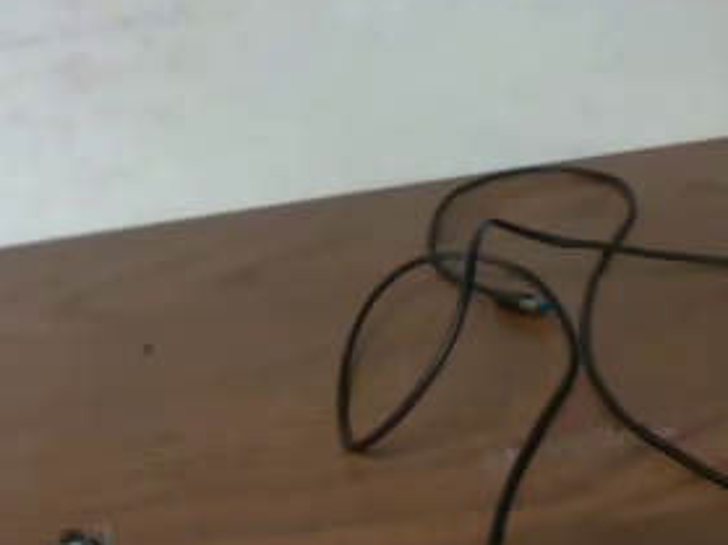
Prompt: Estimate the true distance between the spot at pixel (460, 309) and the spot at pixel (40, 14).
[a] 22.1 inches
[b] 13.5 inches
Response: [b]

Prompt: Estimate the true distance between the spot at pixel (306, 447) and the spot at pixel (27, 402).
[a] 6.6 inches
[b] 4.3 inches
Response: [a]

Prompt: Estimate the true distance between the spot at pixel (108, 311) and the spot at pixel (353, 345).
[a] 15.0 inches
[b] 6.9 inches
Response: [b]

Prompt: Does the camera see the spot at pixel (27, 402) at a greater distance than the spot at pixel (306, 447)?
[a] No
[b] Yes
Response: [b]

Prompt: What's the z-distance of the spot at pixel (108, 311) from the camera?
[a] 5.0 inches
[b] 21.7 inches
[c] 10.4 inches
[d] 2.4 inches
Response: [b]

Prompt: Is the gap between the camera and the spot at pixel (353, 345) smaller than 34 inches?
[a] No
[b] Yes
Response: [b]

